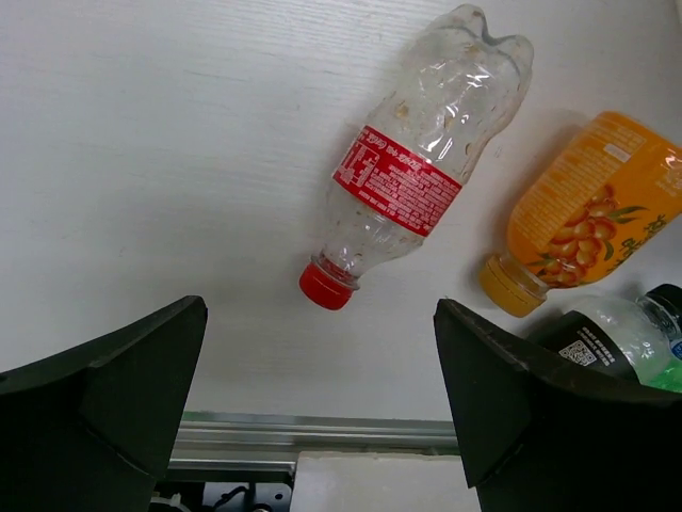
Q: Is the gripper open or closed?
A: The gripper is open.
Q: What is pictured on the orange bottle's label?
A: Round orange fruits with green leaves
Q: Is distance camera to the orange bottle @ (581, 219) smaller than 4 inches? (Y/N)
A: N
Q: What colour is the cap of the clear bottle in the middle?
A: The cap is red.
